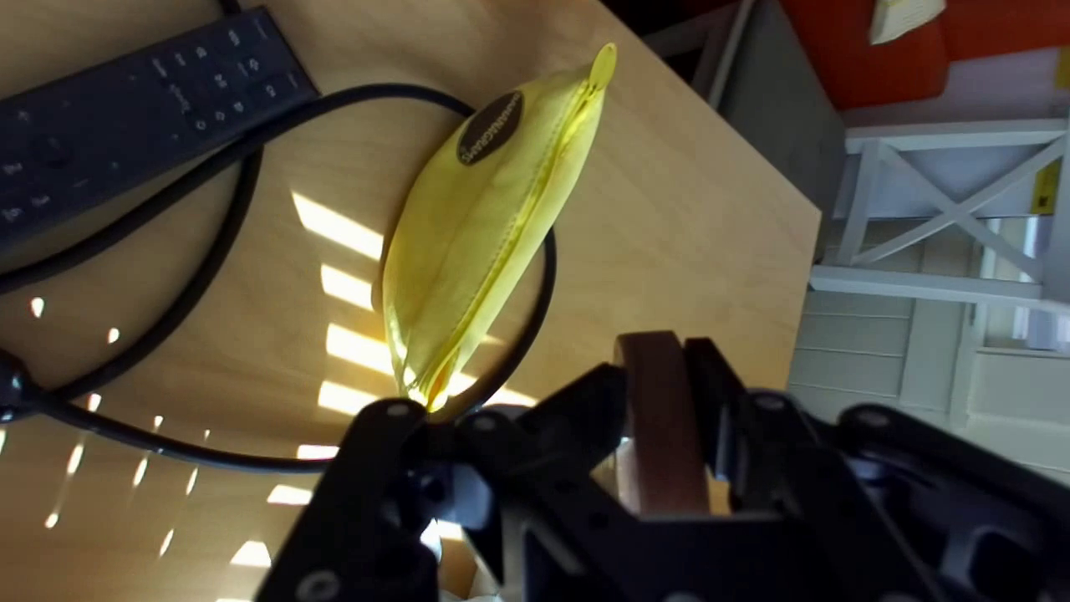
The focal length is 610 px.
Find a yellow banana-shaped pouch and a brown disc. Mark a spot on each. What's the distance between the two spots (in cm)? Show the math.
Yellow banana-shaped pouch: pixel (486, 226), depth: about 31.7 cm
Brown disc: pixel (665, 436), depth: about 14.6 cm
Difference in the image plane: about 9.2 cm
Depth difference = 31.7 - 14.6 = 17.1 cm
Total distance = sqrt(difference in the image plane^2 + depth difference^2) = sqrt(9.2^2 + 17.1^2) = 19.4 cm
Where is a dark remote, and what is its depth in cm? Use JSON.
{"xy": [150, 117], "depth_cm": 24.8}
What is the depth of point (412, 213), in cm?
33.8
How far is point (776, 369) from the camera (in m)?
0.600
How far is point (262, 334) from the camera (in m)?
0.300
